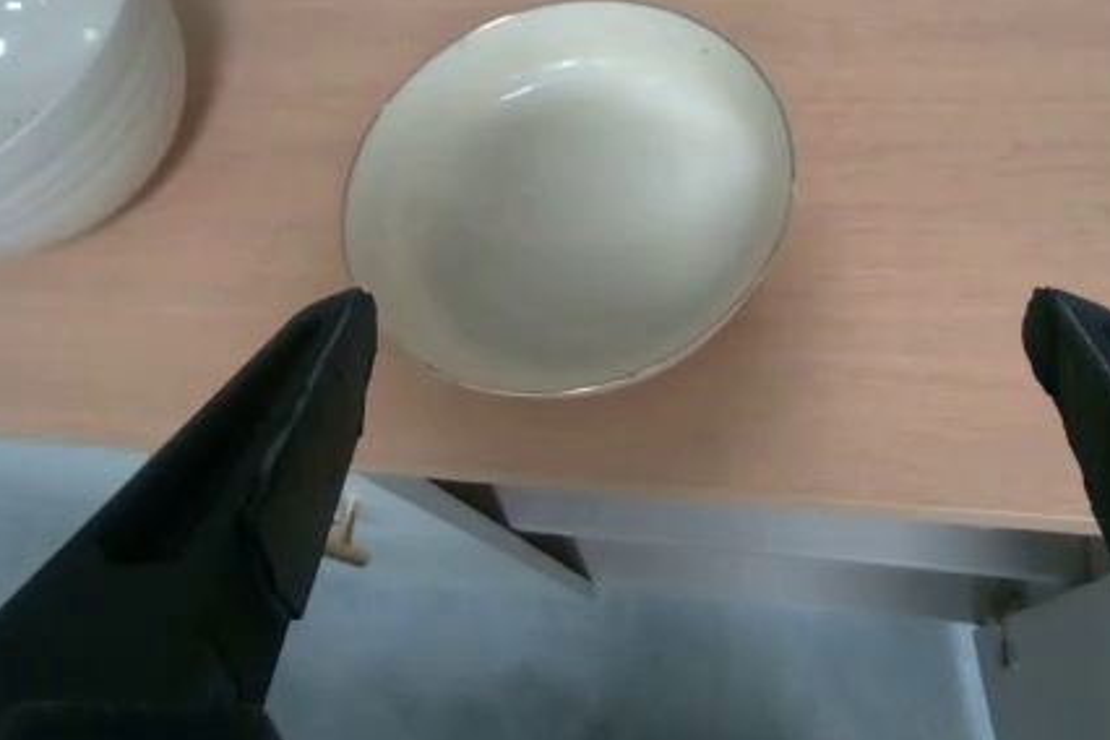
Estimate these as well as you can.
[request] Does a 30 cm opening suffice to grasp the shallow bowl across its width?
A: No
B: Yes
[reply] B
